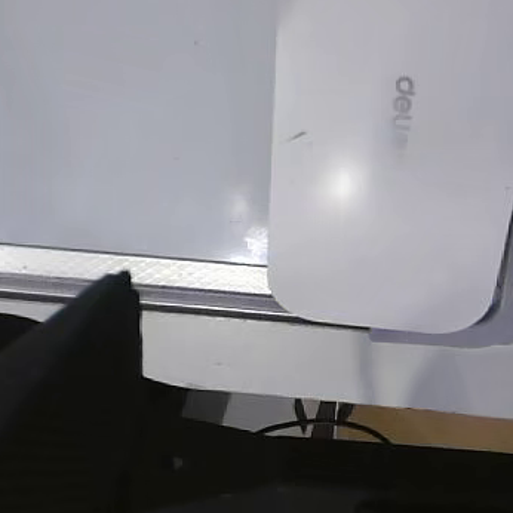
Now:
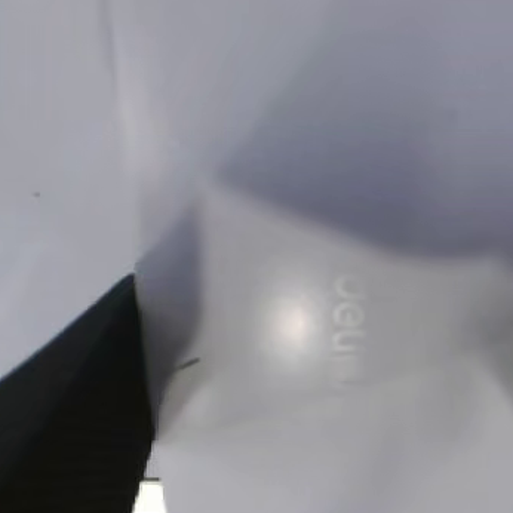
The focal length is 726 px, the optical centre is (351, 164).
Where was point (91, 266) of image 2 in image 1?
[212, 106]
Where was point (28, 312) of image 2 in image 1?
[164, 138]
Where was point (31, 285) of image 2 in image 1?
[169, 117]
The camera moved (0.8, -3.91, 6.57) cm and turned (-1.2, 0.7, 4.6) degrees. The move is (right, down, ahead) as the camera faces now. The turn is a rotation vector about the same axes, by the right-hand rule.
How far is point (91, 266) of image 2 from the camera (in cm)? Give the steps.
Match in image 1: (212, 106)
Lens distortion: small
With the camera's turn undone = (212, 106) rotated by (1.2, -0.7, -4.6) degrees = (198, 102)
Disparity in y = 102 - 266 = -164 px
Pixels from centre = 102 - 164 = -62 px
Depth = (focal length * move down - pixels from centre * move ahead) / disparity = (726 * (-3.91) - (-62) * 6.57) / (-164) = (-2838.66 - (-407.34)) / (-164) = -2431.32 / (-164) = 14.8 cm
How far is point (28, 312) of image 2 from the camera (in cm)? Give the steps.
Match in image 1: (164, 138)
Lens distortion: small
With the camera's turn undone = (164, 138) rotated by (1.2, -0.7, -4.6) degrees = (152, 138)
Disparity in y = 138 - 312 = -174 px
Pixels from centre = 138 - 164 = -26 px
Depth = (focal length * move down - pixels from centre * move ahead) / disparity = (726 * (-3.91) - (-26) * 6.57) / (-174) = (-2838.66 - (-170.82)) / (-174) = -2667.84 / (-174) = 15.3 cm
